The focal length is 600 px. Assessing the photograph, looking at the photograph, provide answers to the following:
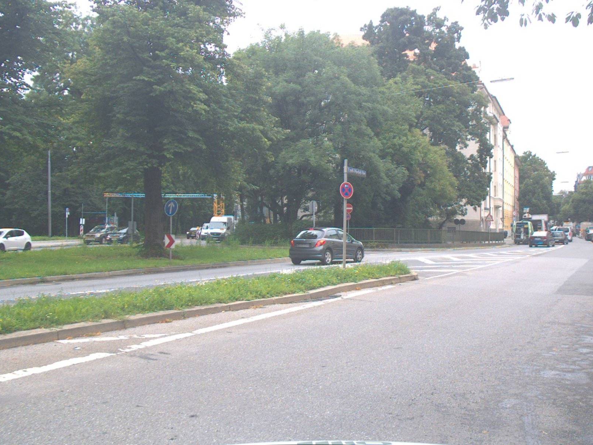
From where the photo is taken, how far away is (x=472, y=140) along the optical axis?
5843 centimetres

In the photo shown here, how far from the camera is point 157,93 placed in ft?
69.7

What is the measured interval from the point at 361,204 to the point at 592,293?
29.9 metres

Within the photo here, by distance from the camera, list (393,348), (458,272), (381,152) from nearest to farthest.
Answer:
(393,348)
(458,272)
(381,152)

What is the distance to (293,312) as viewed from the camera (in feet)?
34.4

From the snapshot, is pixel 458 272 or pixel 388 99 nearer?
pixel 458 272

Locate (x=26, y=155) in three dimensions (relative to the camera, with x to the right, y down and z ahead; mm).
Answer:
(-10624, -2510, 23888)

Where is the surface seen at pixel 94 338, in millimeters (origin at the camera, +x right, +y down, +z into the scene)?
(-2592, 1411, 7760)

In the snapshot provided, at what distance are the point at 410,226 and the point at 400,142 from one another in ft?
33.4

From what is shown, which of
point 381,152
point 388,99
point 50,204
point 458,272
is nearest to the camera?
point 458,272

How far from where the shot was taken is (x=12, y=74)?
2124 centimetres

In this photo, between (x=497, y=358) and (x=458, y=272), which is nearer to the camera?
(x=497, y=358)

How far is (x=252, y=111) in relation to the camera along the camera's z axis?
936 inches

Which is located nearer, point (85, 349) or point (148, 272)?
point (85, 349)

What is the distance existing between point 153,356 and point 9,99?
1636 centimetres

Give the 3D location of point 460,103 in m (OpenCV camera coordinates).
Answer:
(15.93, -11.05, 57.72)

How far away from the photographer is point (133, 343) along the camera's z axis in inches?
301

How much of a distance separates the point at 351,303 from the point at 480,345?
414cm

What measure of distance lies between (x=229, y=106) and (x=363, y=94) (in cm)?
1592

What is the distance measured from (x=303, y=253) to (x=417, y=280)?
24.5 feet

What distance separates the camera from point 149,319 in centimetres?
895

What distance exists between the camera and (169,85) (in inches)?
826

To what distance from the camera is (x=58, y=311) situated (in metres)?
8.30
